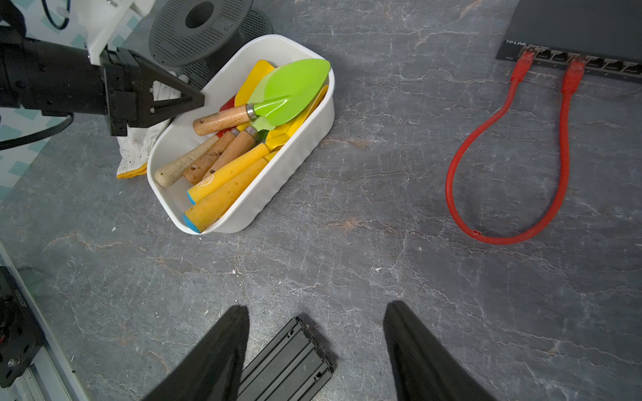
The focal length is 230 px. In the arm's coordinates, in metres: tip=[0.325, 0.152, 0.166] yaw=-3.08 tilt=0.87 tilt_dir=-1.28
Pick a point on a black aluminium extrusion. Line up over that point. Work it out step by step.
Black aluminium extrusion: at (288, 372)
Where the gripper would land: (354, 303)
Error right in the image ≈ -0.065 m
Error up in the image ≈ -0.058 m
Image right, in the arm's axes = (cos(yaw), sin(yaw)) = (cos(-3.08), sin(-3.08)) = (-0.998, -0.062)
Image up, in the arm's axes = (-sin(yaw), cos(yaw)) = (0.062, -0.998)
Move = error right × image right + error up × image up = -0.065 × (-0.998, -0.062) + (-0.058) × (0.062, -0.998) = (0.061, 0.062) m
Target = tip + move = (0.325, 0.152) + (0.061, 0.062) = (0.386, 0.214) m
Distance to move = √(0.061² + 0.062²) = 0.087 m
Lined up already (within 0.02 m)? 0.087 ≥ 0.02, so no
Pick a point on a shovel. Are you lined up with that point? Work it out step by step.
Shovel: at (286, 91)
Where the gripper would land: (354, 303)
Error right in the image ≈ -0.062 m
Error up in the image ≈ 0.216 m
Image right, in the arm's axes = (cos(yaw), sin(yaw)) = (cos(-3.08), sin(-3.08)) = (-0.998, -0.062)
Image up, in the arm's axes = (-sin(yaw), cos(yaw)) = (0.062, -0.998)
Move = error right × image right + error up × image up = -0.062 × (-0.998, -0.062) + 0.216 × (0.062, -0.998) = (0.075, -0.212) m
Target = tip + move = (0.325, 0.152) + (0.075, -0.212) = (0.400, -0.060) m
Distance to move = √(0.075² + (-0.212)²) = 0.225 m
Lined up (within 0.02 m)? 0.225 ≥ 0.02, so no
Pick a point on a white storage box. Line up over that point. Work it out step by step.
White storage box: at (275, 49)
Where the gripper would land: (354, 303)
Error right in the image ≈ -0.085 m
Error up in the image ≈ 0.294 m
Image right, in the arm's axes = (cos(yaw), sin(yaw)) = (cos(-3.08), sin(-3.08)) = (-0.998, -0.062)
Image up, in the arm's axes = (-sin(yaw), cos(yaw)) = (0.062, -0.998)
Move = error right × image right + error up × image up = -0.085 × (-0.998, -0.062) + 0.294 × (0.062, -0.998) = (0.103, -0.288) m
Target = tip + move = (0.325, 0.152) + (0.103, -0.288) = (0.428, -0.136) m
Distance to move = √(0.103² + (-0.288)²) = 0.306 m
Lined up already (within 0.02 m)? 0.306 ≥ 0.02, so no
